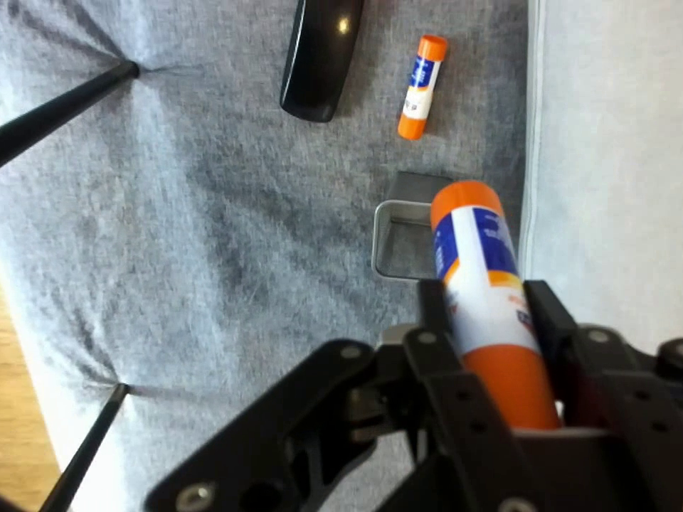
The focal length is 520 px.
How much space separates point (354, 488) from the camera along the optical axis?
0.817 m

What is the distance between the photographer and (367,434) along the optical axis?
120 mm

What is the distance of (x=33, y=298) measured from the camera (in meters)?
0.742

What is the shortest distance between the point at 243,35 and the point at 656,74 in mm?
405

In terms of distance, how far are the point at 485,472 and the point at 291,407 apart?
0.134 feet

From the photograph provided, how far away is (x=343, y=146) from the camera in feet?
1.987

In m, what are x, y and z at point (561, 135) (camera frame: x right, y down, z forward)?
(0.184, -0.101, 0.422)

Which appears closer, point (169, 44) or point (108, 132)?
point (169, 44)

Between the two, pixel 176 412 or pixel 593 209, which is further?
pixel 176 412

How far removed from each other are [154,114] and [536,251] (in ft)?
1.492

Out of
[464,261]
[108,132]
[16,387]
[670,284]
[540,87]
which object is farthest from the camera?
[16,387]

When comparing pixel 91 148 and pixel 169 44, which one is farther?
pixel 91 148

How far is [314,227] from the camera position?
65.0 centimetres

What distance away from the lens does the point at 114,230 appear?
69.1 centimetres

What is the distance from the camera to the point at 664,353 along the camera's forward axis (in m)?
0.115

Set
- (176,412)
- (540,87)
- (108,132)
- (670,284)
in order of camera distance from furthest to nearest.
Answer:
(176,412) → (108,132) → (540,87) → (670,284)

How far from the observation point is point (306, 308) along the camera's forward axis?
68.3 centimetres

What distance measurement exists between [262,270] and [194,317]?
0.400ft

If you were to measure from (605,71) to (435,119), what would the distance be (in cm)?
21.5

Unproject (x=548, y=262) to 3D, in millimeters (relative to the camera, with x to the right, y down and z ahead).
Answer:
(193, 6, 470)

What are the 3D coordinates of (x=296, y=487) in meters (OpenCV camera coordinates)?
(-0.008, 0.041, 0.092)

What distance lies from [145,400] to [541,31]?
2.313ft

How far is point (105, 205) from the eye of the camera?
67.9 centimetres
